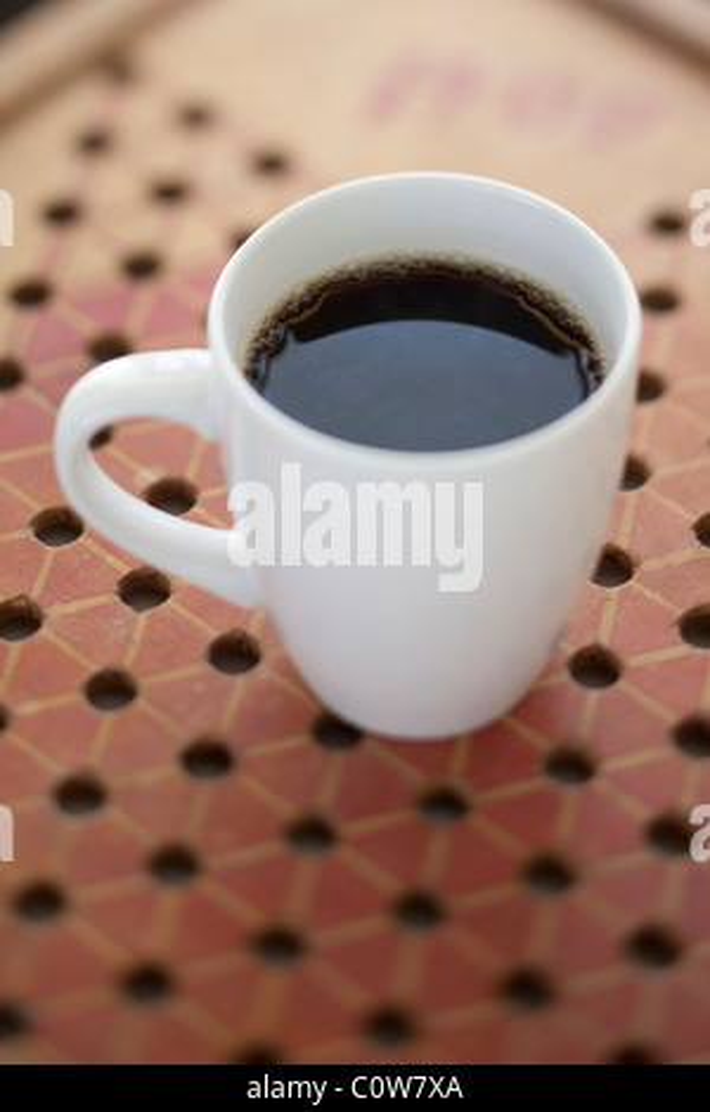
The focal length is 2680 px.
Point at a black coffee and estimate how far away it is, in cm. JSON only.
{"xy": [422, 356], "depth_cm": 56.1}
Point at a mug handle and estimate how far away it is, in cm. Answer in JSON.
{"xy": [124, 509], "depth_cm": 55.0}
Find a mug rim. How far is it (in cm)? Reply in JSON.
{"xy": [422, 455], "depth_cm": 50.0}
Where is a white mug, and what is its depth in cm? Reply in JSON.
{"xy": [521, 476], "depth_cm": 50.2}
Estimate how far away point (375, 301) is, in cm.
57.1
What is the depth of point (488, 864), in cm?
54.8
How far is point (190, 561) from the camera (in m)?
0.556
